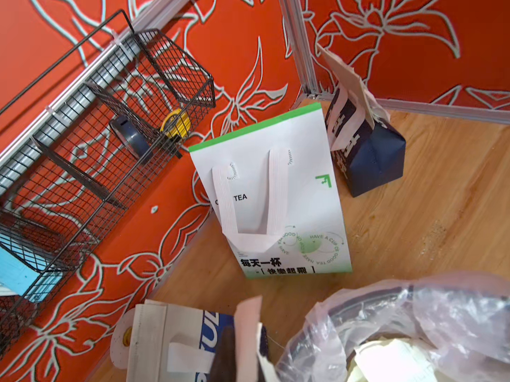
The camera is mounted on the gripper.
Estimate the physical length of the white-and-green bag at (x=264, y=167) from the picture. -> Around 24.7 cm.
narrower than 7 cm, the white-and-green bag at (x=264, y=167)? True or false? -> False.
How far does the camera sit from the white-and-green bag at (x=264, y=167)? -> Around 33.9 cm.
